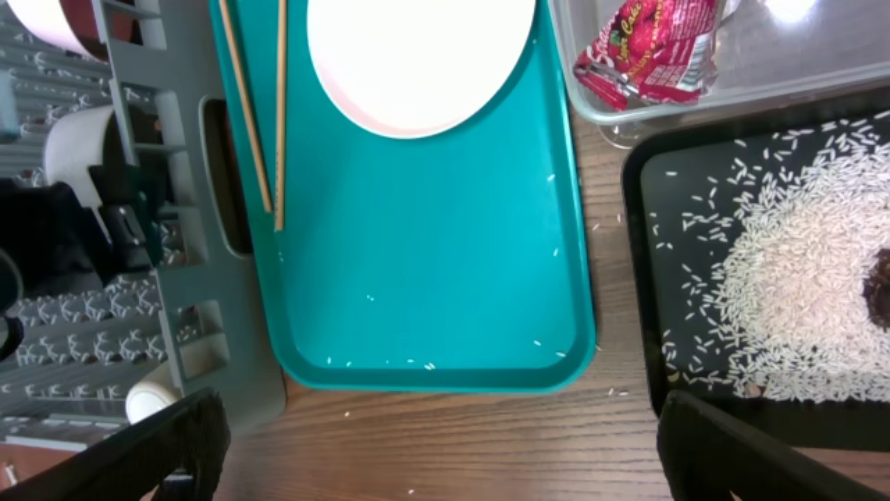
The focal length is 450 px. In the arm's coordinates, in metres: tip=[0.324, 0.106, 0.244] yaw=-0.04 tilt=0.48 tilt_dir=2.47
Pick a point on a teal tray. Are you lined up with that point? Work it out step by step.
Teal tray: at (422, 266)
Going straight down, the gripper lands at: (577, 253)
Error right in the picture ~ -0.123 m
Error up in the picture ~ -0.022 m
Picture right, in the arm's axes = (cos(yaw), sin(yaw)) = (cos(-0.04), sin(-0.04)) = (0.999, -0.040)
Picture up, in the arm's axes = (-sin(yaw), cos(yaw)) = (0.040, 0.999)
Move = error right * picture right + error up * picture up = -0.123 * (0.999, -0.040) + (-0.022) * (0.040, 0.999) = (-0.124, -0.017) m
New position = tip + move = (0.324, 0.106) + (-0.124, -0.017) = (0.200, 0.089) m
Distance to move = sqrt((-0.124)**2 + (-0.017)**2) = 0.125 m
Lined up (within 0.02 m)? 0.125 >= 0.02, so no
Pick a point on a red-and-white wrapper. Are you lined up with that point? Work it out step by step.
Red-and-white wrapper: at (647, 61)
Going straight down, the gripper lands at: (577, 253)
Error right in the picture ~ 0.037 m
Error up in the picture ~ 0.106 m
Picture right, in the arm's axes = (cos(yaw), sin(yaw)) = (cos(-0.04), sin(-0.04)) = (0.999, -0.040)
Picture up, in the arm's axes = (-sin(yaw), cos(yaw)) = (0.040, 0.999)
Move = error right * picture right + error up * picture up = 0.037 * (0.999, -0.040) + 0.106 * (0.040, 0.999) = (0.041, 0.104) m
New position = tip + move = (0.324, 0.106) + (0.041, 0.104) = (0.365, 0.210) m
Distance to move = sqrt(0.041**2 + 0.104**2) = 0.112 m
Lined up (within 0.02 m)? 0.112 >= 0.02, so no
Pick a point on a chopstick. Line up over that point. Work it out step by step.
Chopstick: at (232, 49)
Going straight down, the gripper lands at: (577, 253)
Error right in the picture ~ -0.310 m
Error up in the picture ~ 0.166 m
Picture right, in the arm's axes = (cos(yaw), sin(yaw)) = (cos(-0.04), sin(-0.04)) = (0.999, -0.040)
Picture up, in the arm's axes = (-sin(yaw), cos(yaw)) = (0.040, 0.999)
Move = error right * picture right + error up * picture up = -0.310 * (0.999, -0.040) + 0.166 * (0.040, 0.999) = (-0.303, 0.178) m
New position = tip + move = (0.324, 0.106) + (-0.303, 0.178) = (0.021, 0.284) m
Distance to move = sqrt((-0.303)**2 + 0.178**2) = 0.351 m
Lined up to begin with (within 0.02 m)? 0.351 >= 0.02, so no
